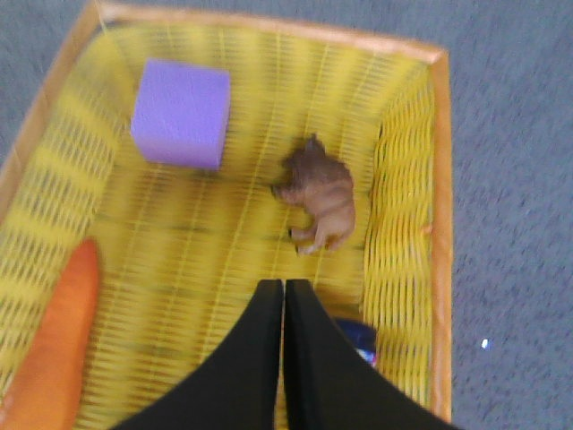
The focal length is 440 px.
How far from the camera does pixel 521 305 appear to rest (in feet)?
1.120

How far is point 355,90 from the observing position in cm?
37.0

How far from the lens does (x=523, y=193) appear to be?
0.373 meters

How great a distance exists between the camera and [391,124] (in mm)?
369

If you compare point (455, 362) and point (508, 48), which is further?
point (508, 48)

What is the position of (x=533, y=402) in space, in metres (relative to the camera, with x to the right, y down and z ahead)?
(0.179, 0.142, 0.318)

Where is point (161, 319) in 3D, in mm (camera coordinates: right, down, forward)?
(-88, 83, 320)

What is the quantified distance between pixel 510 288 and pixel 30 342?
34.4 centimetres

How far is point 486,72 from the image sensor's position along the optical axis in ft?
1.361

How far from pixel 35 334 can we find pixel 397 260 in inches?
9.65

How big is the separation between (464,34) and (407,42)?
11.6 centimetres

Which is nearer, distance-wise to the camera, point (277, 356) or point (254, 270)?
point (277, 356)

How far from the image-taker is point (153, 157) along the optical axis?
342mm

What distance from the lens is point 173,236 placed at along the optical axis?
1.120 ft

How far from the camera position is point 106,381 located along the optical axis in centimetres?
30.3

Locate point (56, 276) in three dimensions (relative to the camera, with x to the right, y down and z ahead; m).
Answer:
(-0.158, 0.050, 0.310)

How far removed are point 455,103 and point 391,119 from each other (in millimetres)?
74

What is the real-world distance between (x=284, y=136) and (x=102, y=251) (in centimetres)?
17.0

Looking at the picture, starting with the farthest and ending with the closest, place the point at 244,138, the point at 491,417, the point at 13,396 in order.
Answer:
the point at 244,138 → the point at 491,417 → the point at 13,396

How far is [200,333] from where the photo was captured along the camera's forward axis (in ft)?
1.042

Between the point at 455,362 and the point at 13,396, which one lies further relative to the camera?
the point at 455,362

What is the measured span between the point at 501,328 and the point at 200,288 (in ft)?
0.748

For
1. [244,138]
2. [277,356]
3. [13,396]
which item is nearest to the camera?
[277,356]
